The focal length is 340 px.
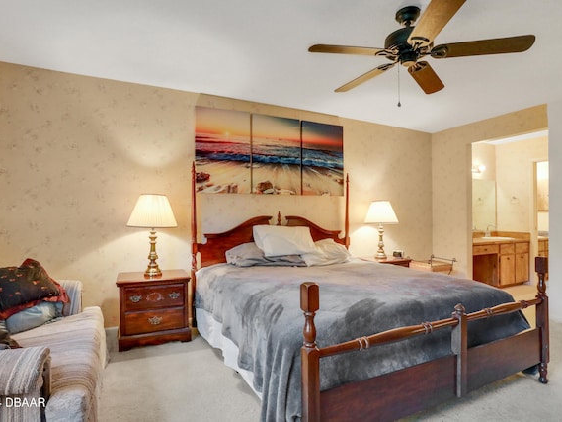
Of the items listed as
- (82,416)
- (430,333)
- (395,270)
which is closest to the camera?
(82,416)

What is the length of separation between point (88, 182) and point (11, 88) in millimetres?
961

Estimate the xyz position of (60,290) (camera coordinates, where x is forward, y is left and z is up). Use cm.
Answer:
(240, 157, -56)

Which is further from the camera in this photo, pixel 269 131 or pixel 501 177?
pixel 501 177

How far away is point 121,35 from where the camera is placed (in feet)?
7.89

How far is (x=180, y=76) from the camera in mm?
3134

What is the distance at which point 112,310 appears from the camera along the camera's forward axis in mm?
3227

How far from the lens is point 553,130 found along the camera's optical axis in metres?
3.78

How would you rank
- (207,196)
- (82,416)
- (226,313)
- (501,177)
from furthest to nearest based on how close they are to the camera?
(501,177) → (207,196) → (226,313) → (82,416)

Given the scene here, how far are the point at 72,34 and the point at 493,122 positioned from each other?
472 cm

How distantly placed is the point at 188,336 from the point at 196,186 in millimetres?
1477

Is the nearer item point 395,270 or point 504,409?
point 504,409

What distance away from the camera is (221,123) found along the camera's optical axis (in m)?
3.66

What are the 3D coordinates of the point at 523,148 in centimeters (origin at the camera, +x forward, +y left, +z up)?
(573, -415, 106)

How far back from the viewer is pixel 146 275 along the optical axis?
3047mm

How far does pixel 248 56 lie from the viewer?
9.02 feet

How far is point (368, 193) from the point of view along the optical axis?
184 inches

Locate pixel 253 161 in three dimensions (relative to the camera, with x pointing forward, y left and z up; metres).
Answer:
(3.81, 0.31, 0.56)

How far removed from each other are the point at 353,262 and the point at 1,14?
346 centimetres

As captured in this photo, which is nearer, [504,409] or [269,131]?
[504,409]

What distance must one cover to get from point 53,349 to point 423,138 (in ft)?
16.9

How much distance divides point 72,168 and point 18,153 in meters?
0.41

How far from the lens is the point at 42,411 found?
51.1 inches
